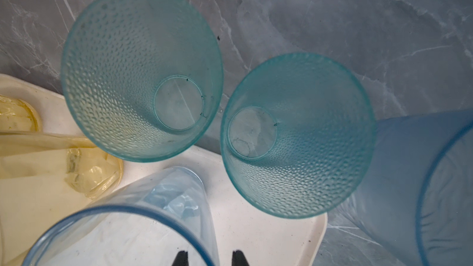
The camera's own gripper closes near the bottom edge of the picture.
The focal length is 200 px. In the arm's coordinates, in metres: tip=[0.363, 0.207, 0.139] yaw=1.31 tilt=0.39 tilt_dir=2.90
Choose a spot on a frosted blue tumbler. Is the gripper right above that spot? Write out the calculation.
Frosted blue tumbler: at (404, 198)
Where the gripper would land: (211, 261)
Gap right in the image ≈ 0.082 m
Gap up in the image ≈ 0.030 m
Image right, in the arm's axes = (cos(yaw), sin(yaw)) = (cos(1.31), sin(1.31)) = (0.258, 0.966)
Image up, in the arm's axes = (-sin(yaw), cos(yaw)) = (-0.966, 0.258)
Move = gap right × image right + gap up × image up = 0.082 × (0.258, 0.966) + 0.030 × (-0.966, 0.258) = (-0.008, 0.087) m
Goal = tip + move = (0.363, 0.207) + (-0.008, 0.087) = (0.355, 0.294) m
Length of the move = √((-0.008)² + 0.087²) = 0.087 m
Lined up (within 0.02 m)? 0.087 ≥ 0.02, so no
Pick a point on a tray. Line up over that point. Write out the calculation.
Tray: at (278, 243)
Where the gripper would land: (211, 261)
Gap right in the image ≈ 0.073 m
Gap up in the image ≈ -0.061 m (measured in the arm's xy plane; from this camera angle, the point appears above the landing spot)
Image right, in the arm's axes = (cos(yaw), sin(yaw)) = (cos(1.31), sin(1.31)) = (0.258, 0.966)
Image up, in the arm's axes = (-sin(yaw), cos(yaw)) = (-0.966, 0.258)
Move = gap right × image right + gap up × image up = 0.073 × (0.258, 0.966) + (-0.061) × (-0.966, 0.258) = (0.078, 0.055) m
Goal = tip + move = (0.363, 0.207) + (0.078, 0.055) = (0.441, 0.262) m
Length of the move = √(0.078² + 0.055²) = 0.095 m
Already lined up (within 0.02 m)? 0.095 ≥ 0.02, so no
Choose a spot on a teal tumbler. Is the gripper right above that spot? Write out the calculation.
Teal tumbler: at (276, 139)
Where the gripper would land: (211, 261)
Gap right in the image ≈ 0.069 m
Gap up in the image ≈ 0.048 m
Image right, in the arm's axes = (cos(yaw), sin(yaw)) = (cos(1.31), sin(1.31)) = (0.258, 0.966)
Image up, in the arm's axes = (-sin(yaw), cos(yaw)) = (-0.966, 0.258)
Move = gap right × image right + gap up × image up = 0.069 × (0.258, 0.966) + 0.048 × (-0.966, 0.258) = (-0.029, 0.079) m
Goal = tip + move = (0.363, 0.207) + (-0.029, 0.079) = (0.334, 0.286) m
Length of the move = √((-0.029)² + 0.079²) = 0.084 m
Lined up (within 0.02 m)? 0.084 ≥ 0.02, so no
